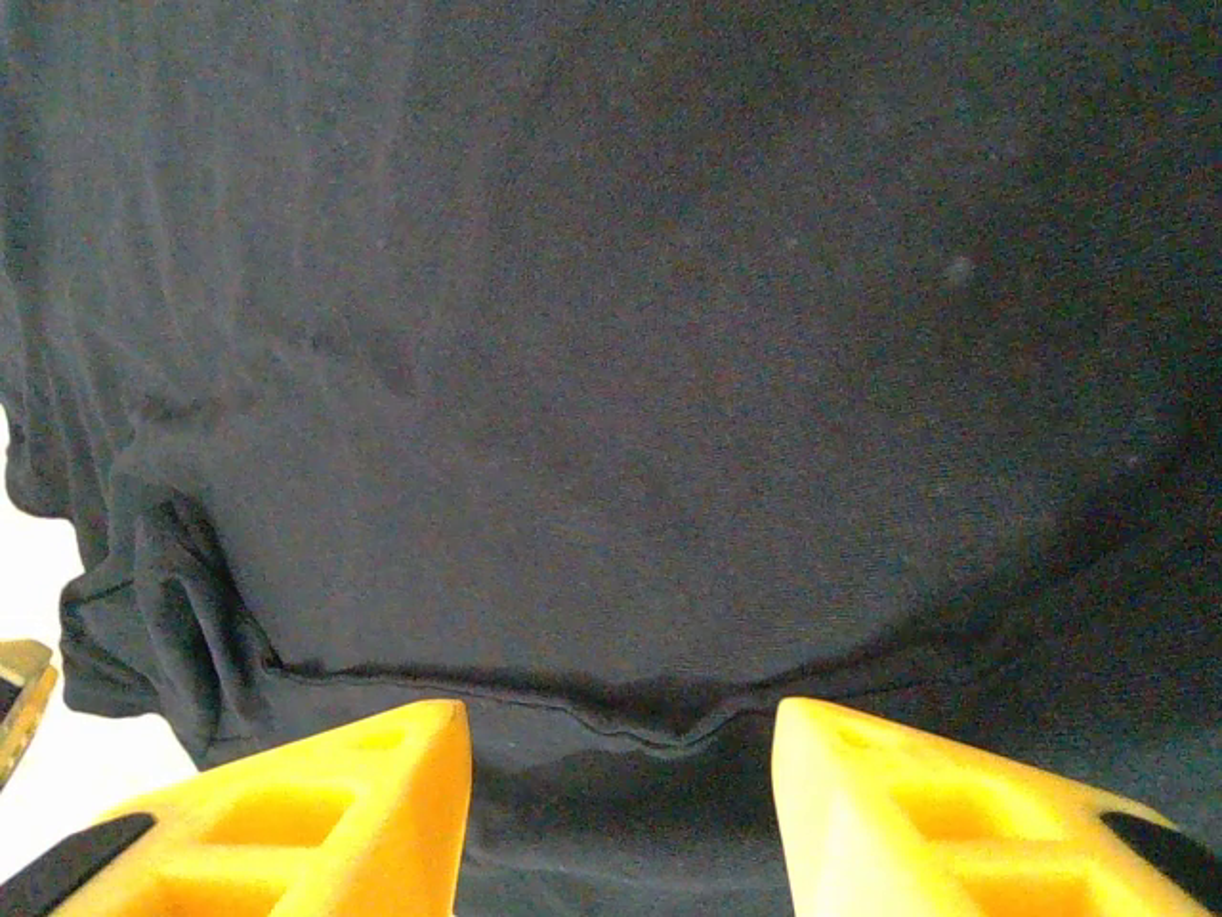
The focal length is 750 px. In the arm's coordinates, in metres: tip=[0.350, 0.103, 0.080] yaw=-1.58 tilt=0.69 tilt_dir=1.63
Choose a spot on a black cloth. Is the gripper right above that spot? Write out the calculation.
Black cloth: pixel (631, 287)
Going straight down, the gripper lands at: (837, 519)
Error right in the image ≈ -0.046 m
Error up in the image ≈ 0.035 m
Image right, in the arm's axes = (cos(yaw), sin(yaw)) = (cos(-1.58), sin(-1.58)) = (-0.009, -1.000)
Image up, in the arm's axes = (-sin(yaw), cos(yaw)) = (1.000, -0.009)
Move = error right × image right + error up × image up = -0.046 × (-0.009, -1.000) + 0.035 × (1.000, -0.009) = (0.035, 0.046) m
Target = tip + move = (0.350, 0.103) + (0.035, 0.046) = (0.385, 0.149) m
Distance to move = √(0.035² + 0.046²) = 0.058 m
Lined up (within 0.02 m)? 0.058 ≥ 0.02, so no
